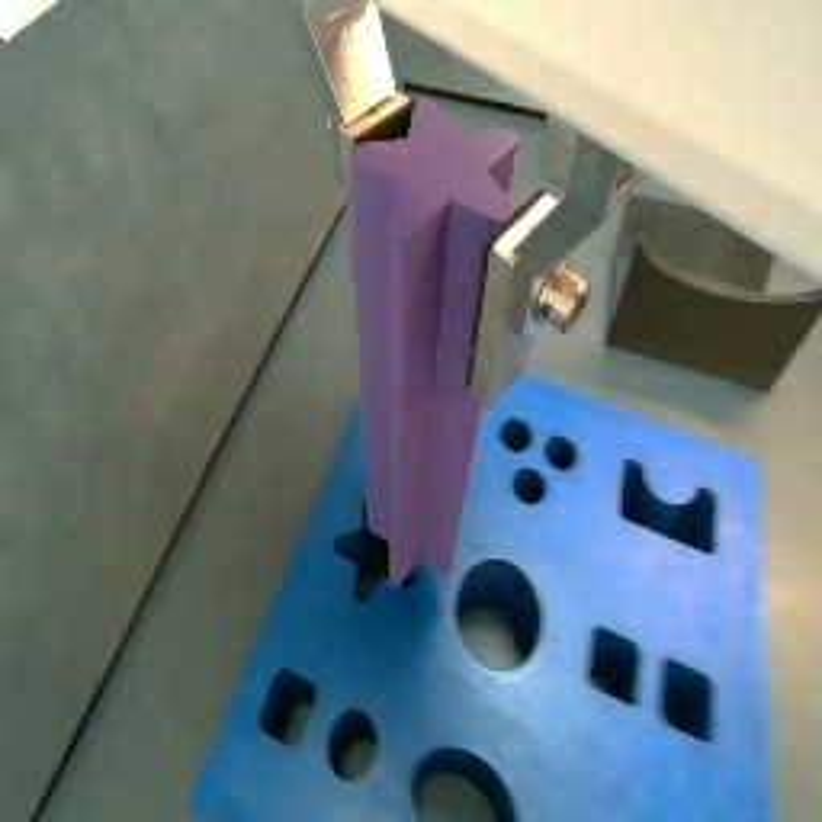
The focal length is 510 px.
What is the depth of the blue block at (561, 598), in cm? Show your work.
Real span ≈ 24.4 cm
Edges: (277, 598), (762, 598)
Span in the image = 762 - 277 = 485 px
Depth = focal length × real span / span in the image = 510 × 24.4 / 485 = 25.7 cm
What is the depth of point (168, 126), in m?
0.352
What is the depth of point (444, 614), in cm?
25.0
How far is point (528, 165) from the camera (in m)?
0.501
